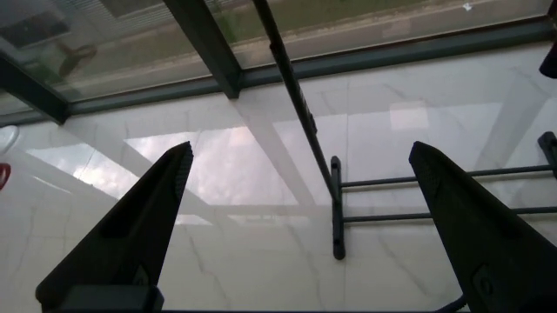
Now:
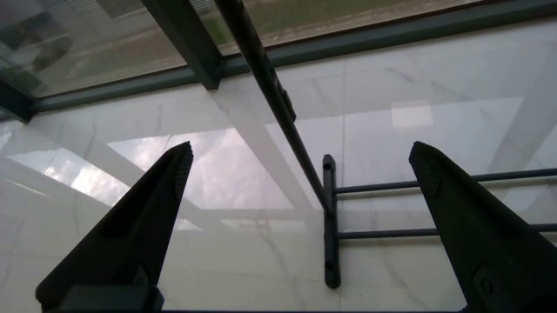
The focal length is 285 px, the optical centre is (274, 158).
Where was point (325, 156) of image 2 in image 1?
[333, 157]
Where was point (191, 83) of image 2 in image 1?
[215, 92]
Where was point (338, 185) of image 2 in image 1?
[343, 180]
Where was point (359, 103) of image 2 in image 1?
[360, 113]
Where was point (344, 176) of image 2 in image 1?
[348, 174]
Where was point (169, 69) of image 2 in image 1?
[193, 80]
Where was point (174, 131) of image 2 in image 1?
[200, 135]
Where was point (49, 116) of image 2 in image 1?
[82, 118]
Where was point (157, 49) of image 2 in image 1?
[185, 63]
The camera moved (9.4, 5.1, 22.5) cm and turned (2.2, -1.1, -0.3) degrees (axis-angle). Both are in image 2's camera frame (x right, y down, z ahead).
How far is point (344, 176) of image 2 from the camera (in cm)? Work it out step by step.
Same point in image 1: (348, 174)
Lens distortion: small
Without the rotation = (348, 174) rotated by (-2.2, 1.1, 0.3) degrees = (354, 186)
Disparity in x = 354 - 344 = 10 px
Pixels from centre = 354 - 274 = 80 px
Depth = (focal length * move right - pixels from centre * move ahead) / disparity = (285 * 9.4 - 80 * 22.5) / 10 = (2679 - 1800) / 10 = 879 / 10 = 87.9 cm
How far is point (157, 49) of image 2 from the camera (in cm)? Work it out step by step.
Same point in image 1: (185, 63)
Lens distortion: small
Without the rotation = (185, 63) rotated by (-2.2, 1.1, 0.3) degrees = (192, 75)
Disparity in x = 192 - 157 = 35 px
Pixels from centre = 192 - 274 = -82 px
Depth = (focal length * move right - pixels from centre * move ahead) / disparity = (285 * 9.4 - (-82) * 22.5) / 35 = (2679 - (-1845)) / 35 = 4524 / 35 = 129.3 cm
